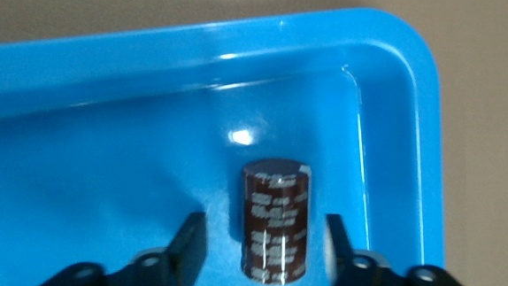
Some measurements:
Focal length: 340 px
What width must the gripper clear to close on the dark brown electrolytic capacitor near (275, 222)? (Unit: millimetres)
Approx. 27 millimetres
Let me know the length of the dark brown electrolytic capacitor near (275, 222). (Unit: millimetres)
Approx. 53 millimetres
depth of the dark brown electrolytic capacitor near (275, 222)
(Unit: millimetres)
Approx. 137 millimetres
